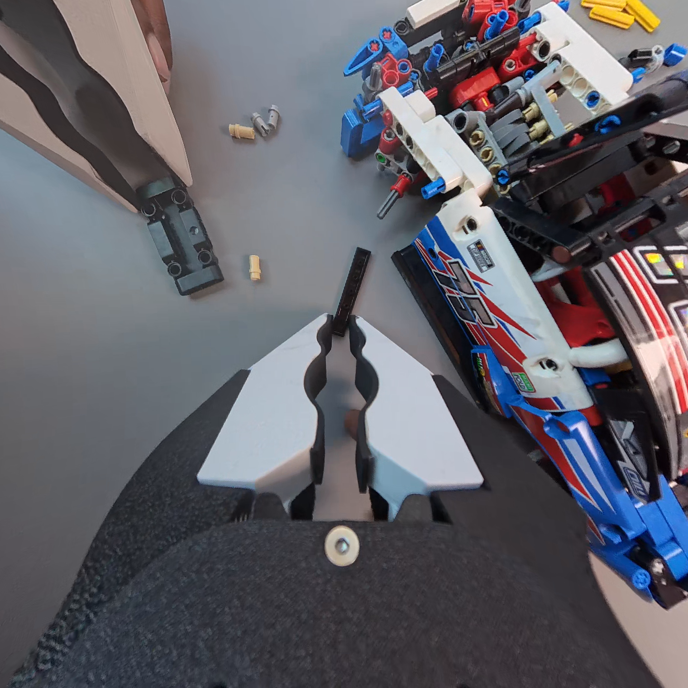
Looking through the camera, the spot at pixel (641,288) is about 8.9 cm away.
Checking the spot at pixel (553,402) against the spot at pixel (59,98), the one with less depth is the spot at pixel (553,402).
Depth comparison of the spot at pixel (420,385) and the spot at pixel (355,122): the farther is the spot at pixel (355,122).
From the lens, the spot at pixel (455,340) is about 15.1 cm away.
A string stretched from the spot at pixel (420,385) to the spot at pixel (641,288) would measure 7.4 cm.
